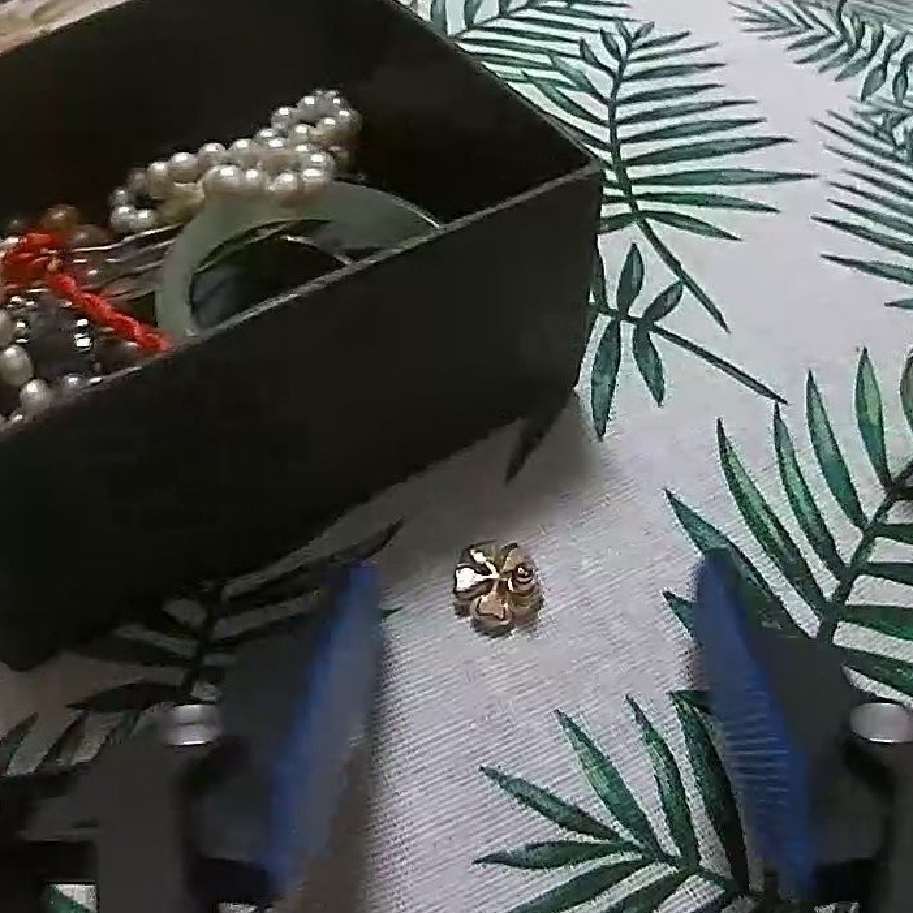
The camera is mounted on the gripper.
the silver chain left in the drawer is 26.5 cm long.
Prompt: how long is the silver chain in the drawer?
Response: the silver chain is 26.5 cm long.

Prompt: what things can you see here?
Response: jewelry, an open box, a printed cloth, gripper jaws

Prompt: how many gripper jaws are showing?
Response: there are two gripper jaws.

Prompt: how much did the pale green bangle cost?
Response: can't tell from the photo

